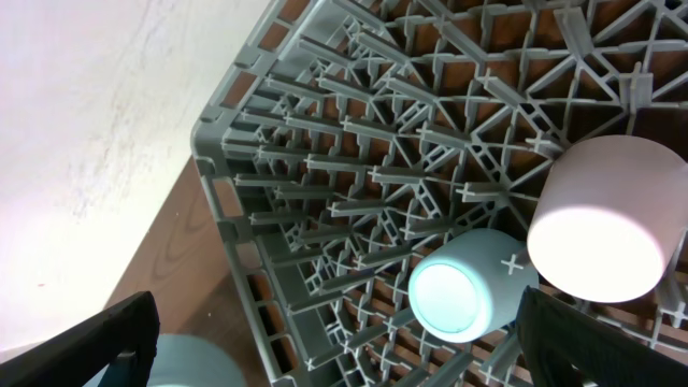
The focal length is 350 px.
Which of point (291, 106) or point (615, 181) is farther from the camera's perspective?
point (291, 106)

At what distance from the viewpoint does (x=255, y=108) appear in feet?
1.535

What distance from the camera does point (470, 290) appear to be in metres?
0.214

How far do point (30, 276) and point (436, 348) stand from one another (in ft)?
2.794

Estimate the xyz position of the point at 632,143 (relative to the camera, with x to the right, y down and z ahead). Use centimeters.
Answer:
(17.2, -2.8, 20.3)

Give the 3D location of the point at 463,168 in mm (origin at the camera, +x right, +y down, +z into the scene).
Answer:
(111, -21, 314)

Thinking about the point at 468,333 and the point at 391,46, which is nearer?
the point at 468,333

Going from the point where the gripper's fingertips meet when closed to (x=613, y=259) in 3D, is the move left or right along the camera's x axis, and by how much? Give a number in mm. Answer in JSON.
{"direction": "right", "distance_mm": 132}

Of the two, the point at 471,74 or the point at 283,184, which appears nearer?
the point at 471,74

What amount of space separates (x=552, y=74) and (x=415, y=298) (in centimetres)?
19.8

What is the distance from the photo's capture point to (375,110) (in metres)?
0.371

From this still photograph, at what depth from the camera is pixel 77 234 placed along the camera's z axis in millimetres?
697

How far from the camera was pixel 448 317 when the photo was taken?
8.76 inches

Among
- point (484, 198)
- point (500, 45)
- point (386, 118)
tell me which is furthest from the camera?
point (386, 118)

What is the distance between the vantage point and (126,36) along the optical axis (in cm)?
43.3

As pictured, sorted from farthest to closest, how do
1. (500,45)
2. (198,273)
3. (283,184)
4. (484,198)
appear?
(198,273)
(283,184)
(500,45)
(484,198)

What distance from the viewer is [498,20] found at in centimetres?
29.9

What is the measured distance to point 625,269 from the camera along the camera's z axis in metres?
0.166

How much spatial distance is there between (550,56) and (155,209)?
754 mm

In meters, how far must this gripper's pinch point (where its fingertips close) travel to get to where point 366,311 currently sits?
0.296

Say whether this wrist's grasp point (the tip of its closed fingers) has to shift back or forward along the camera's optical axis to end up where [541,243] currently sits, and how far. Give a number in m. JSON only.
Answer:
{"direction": "forward", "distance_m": 0.094}

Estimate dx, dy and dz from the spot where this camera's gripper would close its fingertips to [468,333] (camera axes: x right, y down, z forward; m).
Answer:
(0.079, 0.054, 0.121)

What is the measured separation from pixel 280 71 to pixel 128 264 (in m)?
0.734

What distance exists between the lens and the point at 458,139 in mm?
285

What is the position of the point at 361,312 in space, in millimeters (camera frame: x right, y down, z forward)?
(23, 131, 378)

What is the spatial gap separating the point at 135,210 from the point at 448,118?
0.671 meters

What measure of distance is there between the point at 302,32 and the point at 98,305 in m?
1.025
